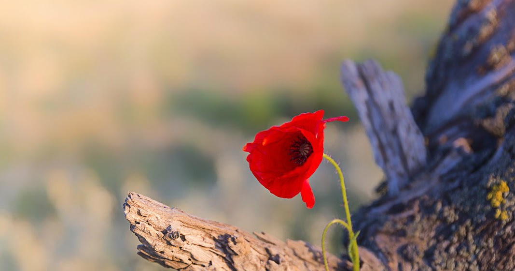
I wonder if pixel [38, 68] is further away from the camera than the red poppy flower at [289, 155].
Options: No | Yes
Yes
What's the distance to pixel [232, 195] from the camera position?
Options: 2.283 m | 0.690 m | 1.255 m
0.690 m
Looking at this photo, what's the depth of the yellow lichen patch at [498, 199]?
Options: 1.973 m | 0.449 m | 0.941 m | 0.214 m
0.449 m
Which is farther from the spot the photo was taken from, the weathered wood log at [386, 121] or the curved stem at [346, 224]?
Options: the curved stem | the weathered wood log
the weathered wood log
